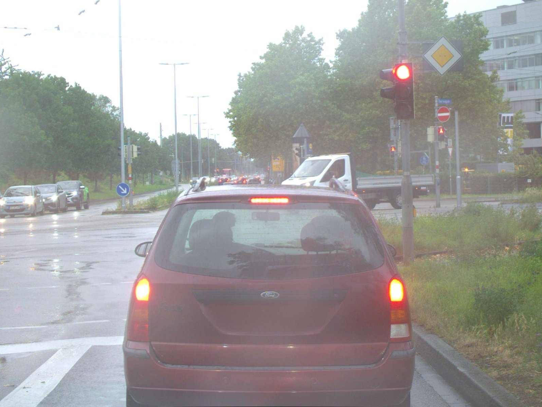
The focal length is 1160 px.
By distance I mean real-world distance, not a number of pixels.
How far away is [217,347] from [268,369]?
290mm

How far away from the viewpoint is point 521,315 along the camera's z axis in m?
9.62

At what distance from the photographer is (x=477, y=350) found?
9.45m

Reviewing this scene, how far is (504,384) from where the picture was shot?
7.97 metres

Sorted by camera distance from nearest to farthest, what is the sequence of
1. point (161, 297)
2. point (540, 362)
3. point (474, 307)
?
1. point (161, 297)
2. point (540, 362)
3. point (474, 307)

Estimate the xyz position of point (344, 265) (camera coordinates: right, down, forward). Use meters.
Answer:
(0.39, 0.33, 6.11)

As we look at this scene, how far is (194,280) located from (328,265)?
72 centimetres

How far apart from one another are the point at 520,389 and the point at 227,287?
2697 mm

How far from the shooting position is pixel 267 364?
19.9 ft

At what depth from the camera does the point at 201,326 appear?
6.12 metres

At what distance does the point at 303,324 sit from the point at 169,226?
2.89 feet

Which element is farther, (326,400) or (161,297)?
(161,297)

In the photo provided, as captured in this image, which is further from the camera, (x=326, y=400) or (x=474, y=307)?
(x=474, y=307)

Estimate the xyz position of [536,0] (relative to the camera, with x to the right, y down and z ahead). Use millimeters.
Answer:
(1619, -1225, 7084)

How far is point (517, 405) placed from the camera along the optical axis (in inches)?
285

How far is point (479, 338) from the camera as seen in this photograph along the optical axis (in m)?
9.89

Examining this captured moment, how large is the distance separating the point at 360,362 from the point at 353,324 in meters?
0.21

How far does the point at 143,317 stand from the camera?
20.2ft

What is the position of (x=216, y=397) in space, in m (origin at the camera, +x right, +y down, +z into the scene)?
(-0.28, 1.00, 6.05)

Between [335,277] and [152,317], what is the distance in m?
0.99

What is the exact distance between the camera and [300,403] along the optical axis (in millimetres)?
5997

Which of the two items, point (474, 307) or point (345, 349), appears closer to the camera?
point (345, 349)

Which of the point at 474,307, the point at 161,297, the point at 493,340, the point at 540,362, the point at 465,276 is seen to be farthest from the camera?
the point at 465,276
